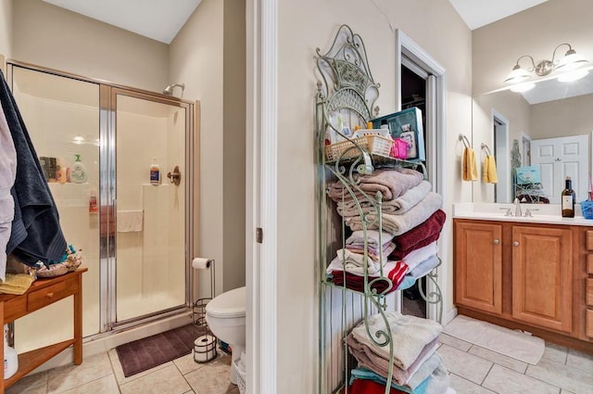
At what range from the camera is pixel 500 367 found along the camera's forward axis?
168 centimetres

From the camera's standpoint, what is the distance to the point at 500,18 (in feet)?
8.34

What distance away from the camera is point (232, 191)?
2.07 m

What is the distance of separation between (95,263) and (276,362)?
2.02 meters

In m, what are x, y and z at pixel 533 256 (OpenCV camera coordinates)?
(1.77, 0.44, 1.98)

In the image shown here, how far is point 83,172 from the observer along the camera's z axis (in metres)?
2.19

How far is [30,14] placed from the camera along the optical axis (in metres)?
2.27

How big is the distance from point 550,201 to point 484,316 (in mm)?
1147

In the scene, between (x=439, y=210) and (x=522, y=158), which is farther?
(x=522, y=158)

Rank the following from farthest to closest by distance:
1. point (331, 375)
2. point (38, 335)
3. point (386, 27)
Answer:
point (38, 335), point (386, 27), point (331, 375)

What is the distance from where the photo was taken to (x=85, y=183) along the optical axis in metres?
2.21

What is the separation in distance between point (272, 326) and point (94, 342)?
5.46ft

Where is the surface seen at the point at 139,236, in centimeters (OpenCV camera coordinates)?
(-150, 38, 253)

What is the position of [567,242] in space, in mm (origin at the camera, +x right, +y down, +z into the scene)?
(1871, 313, 1830)

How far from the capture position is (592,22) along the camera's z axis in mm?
2096

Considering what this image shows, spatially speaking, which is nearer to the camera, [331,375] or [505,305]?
[331,375]

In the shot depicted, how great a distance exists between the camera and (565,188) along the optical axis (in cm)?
217

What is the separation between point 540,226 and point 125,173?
3.43 meters

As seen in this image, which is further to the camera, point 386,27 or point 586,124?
point 586,124

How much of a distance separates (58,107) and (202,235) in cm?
153

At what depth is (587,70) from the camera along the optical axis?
2100 mm

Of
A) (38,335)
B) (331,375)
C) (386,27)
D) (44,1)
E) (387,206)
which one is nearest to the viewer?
(387,206)

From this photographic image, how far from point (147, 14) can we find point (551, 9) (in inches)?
142
